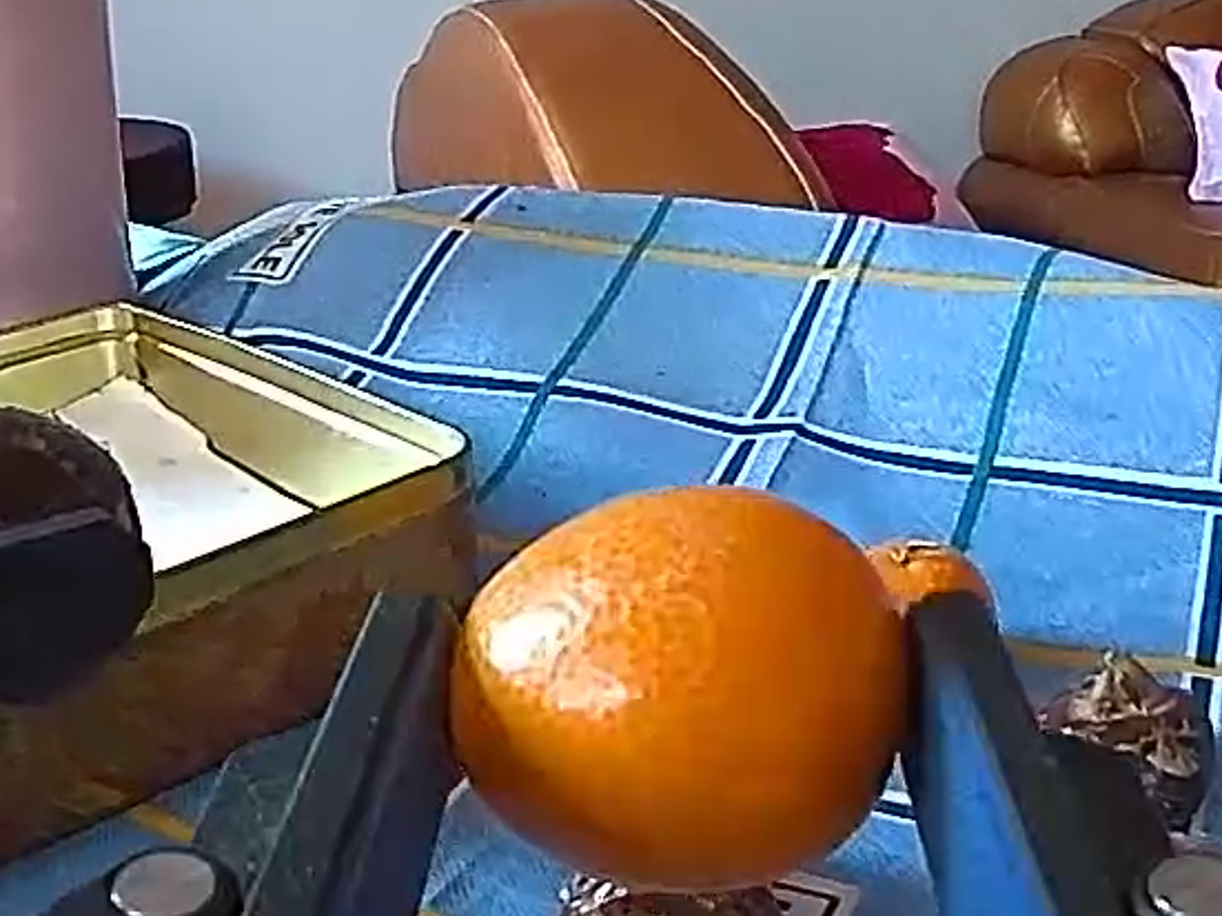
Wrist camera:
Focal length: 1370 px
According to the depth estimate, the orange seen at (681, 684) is 10 cm from the camera.
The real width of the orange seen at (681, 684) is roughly 4 cm.
